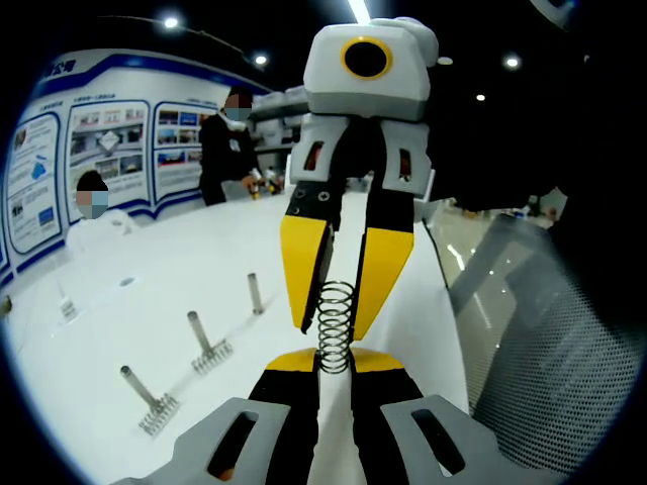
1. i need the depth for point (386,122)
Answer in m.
0.113 m.
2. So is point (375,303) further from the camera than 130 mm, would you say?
No.
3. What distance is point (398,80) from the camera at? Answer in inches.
3.4 in.
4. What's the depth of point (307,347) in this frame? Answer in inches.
8.6 in.
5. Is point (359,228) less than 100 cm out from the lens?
Yes.
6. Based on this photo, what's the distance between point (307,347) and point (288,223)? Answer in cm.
17.6 cm.
